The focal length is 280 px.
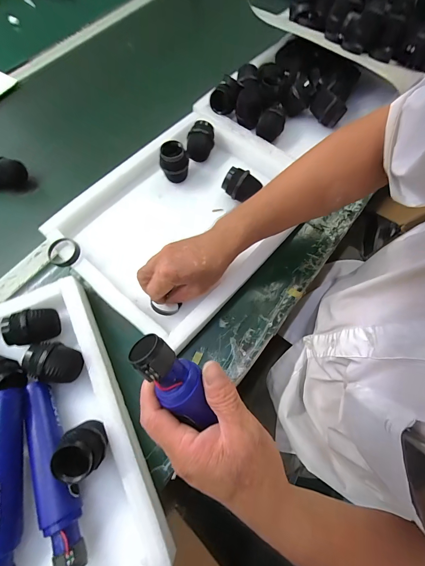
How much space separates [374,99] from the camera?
0.571 metres

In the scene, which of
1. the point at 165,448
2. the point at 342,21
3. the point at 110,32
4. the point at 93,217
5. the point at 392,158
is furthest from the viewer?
the point at 110,32

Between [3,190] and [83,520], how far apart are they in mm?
551

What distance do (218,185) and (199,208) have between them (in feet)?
0.176

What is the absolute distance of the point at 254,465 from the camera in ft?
0.631

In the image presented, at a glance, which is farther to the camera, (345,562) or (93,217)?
(93,217)

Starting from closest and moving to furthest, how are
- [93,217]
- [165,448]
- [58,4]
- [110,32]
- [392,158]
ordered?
1. [165,448]
2. [392,158]
3. [93,217]
4. [110,32]
5. [58,4]

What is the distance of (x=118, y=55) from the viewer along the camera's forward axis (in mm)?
717

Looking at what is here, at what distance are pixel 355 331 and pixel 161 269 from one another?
236mm

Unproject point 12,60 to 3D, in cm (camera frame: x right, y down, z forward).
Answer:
(-67.3, -74.8, 92.8)

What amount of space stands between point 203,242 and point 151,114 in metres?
0.730

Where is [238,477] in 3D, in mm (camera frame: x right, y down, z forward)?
(18, 135, 191)

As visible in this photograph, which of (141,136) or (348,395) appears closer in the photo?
(348,395)

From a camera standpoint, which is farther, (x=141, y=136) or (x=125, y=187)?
(x=141, y=136)

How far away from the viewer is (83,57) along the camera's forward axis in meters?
0.703

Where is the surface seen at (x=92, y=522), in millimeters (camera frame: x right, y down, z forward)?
(-135, 269, 310)

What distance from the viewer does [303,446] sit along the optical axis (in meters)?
0.407

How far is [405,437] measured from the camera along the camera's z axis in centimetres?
21.8

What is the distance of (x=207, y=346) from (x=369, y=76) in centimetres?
60.4

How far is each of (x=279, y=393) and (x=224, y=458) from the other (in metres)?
0.260

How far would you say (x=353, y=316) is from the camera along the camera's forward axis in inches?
13.39

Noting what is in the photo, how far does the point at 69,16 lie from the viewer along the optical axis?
35.96 inches

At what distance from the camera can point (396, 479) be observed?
9.52 inches
